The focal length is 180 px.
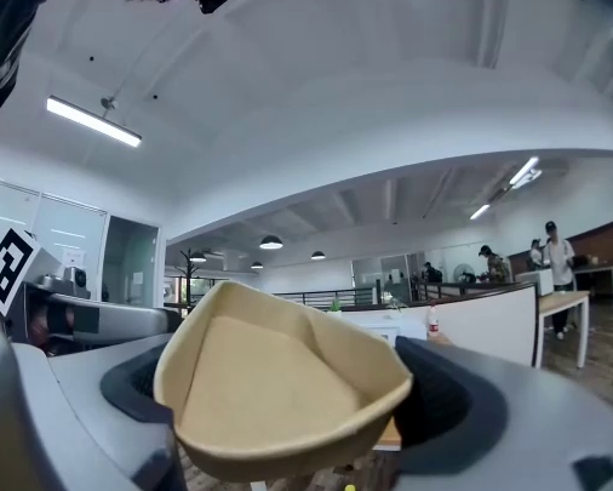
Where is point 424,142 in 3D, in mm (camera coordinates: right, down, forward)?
(1098, -949, 1432)

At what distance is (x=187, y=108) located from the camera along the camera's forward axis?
6.349 feet

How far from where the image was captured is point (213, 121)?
229.1 centimetres

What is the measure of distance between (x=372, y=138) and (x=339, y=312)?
167.3 cm

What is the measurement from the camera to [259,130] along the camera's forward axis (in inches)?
91.38

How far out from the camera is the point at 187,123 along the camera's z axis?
216.3cm

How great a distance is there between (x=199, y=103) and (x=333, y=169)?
211.8 centimetres

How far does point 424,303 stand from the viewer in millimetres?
1235

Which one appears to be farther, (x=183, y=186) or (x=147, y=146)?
(x=183, y=186)

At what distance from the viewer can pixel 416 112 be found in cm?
151.0

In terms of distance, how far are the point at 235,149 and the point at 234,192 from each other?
2.505 feet

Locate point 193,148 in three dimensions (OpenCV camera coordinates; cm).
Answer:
(-194.7, -172.5, 265.9)

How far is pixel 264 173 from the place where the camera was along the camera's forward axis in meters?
2.117

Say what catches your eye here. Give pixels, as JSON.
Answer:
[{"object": "container", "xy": [263, 400]}]

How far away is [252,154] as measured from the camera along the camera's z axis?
2.290 m

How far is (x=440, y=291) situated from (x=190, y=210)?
5.171 metres

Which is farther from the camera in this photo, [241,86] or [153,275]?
[153,275]

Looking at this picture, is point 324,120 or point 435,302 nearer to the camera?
point 435,302
